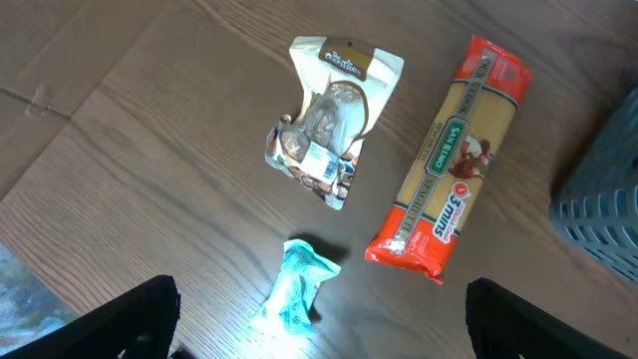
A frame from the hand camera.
### If the photo were cut vertically halfway between the red spaghetti packet located at column 413, row 244 and the teal packet located at column 280, row 318, would the teal packet located at column 280, row 318 be on the left or right piece?
left

### Were this image turned on its side counterclockwise, would the red spaghetti packet located at column 413, row 244 be shown below or above the teal packet located at column 280, row 318?
above

